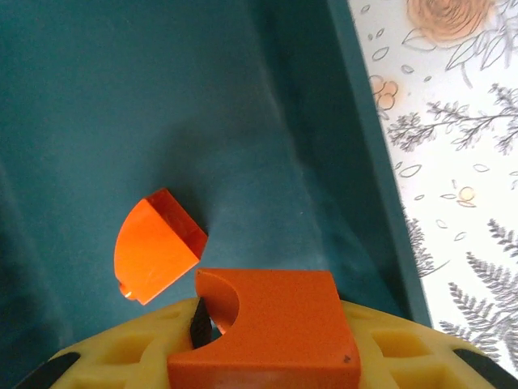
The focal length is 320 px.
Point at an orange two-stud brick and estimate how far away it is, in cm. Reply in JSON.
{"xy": [160, 242], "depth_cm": 11.8}
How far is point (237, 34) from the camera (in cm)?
13.9
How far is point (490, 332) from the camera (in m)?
0.17
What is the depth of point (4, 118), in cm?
14.0
